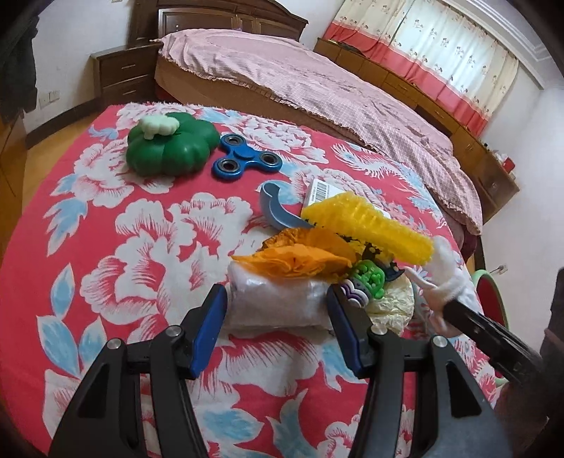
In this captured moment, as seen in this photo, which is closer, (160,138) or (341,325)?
(341,325)

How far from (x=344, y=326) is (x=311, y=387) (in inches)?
2.38

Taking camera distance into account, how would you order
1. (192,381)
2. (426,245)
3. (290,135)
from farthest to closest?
1. (290,135)
2. (426,245)
3. (192,381)

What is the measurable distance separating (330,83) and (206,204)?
3.771 ft

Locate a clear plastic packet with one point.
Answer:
(279, 303)

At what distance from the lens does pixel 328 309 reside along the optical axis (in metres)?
0.11

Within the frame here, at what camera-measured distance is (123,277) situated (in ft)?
0.36

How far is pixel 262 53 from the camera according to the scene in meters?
1.02

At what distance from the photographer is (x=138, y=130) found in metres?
0.15

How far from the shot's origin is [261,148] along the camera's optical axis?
0.764ft

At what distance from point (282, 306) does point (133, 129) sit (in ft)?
0.67

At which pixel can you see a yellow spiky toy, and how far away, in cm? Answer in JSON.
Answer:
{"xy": [367, 226], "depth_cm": 10.8}

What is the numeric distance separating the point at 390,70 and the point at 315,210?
10.212 ft

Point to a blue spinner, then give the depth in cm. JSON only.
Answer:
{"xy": [247, 162], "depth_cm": 19.8}

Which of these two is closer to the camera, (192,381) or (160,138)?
(192,381)

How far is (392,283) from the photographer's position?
0.406 feet

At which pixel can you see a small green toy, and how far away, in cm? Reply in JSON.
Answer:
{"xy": [368, 280], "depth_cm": 11.4}

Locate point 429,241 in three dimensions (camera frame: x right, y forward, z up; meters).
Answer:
(0.096, 0.115, -0.005)

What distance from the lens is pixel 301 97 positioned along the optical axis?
668 millimetres

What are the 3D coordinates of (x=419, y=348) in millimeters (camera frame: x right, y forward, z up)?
(56, 65, -46)

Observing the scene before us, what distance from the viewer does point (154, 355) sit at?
0.191 feet

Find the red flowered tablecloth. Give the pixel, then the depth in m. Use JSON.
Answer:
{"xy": [141, 247], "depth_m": 0.127}
